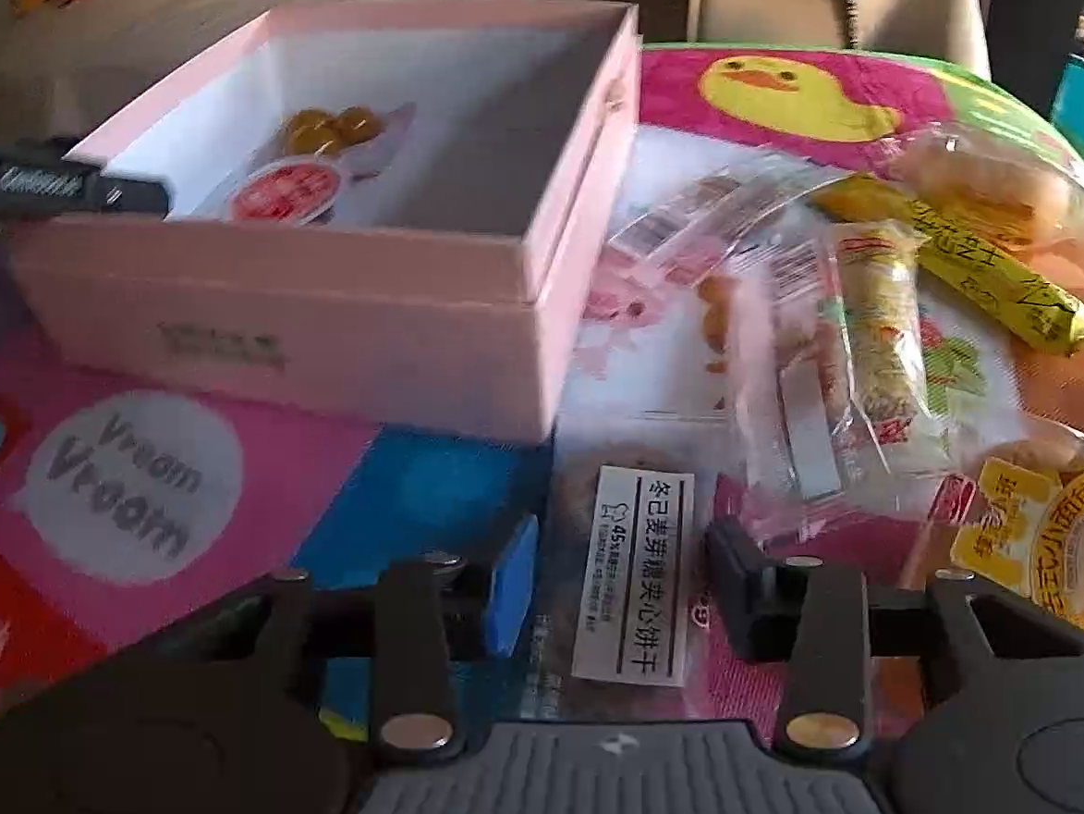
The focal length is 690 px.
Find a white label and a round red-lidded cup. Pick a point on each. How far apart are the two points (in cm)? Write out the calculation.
White label: pixel (634, 574), depth ~ 16.7 cm
Round red-lidded cup: pixel (287, 195), depth ~ 25.5 cm
Offset across the image ~ 18.5 cm
Depth offset = 25.5 - 16.7 = 8.8 cm
Total distance = sqrt(offset across the image**2 + depth offset**2) = sqrt(18.5**2 + 8.8**2) = 20.5 cm
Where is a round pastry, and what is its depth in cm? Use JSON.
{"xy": [1050, 537], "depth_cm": 13.0}
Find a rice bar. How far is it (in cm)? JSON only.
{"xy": [883, 315], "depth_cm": 20.3}
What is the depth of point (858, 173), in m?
0.29
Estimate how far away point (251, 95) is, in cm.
29.8
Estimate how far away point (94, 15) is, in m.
0.98
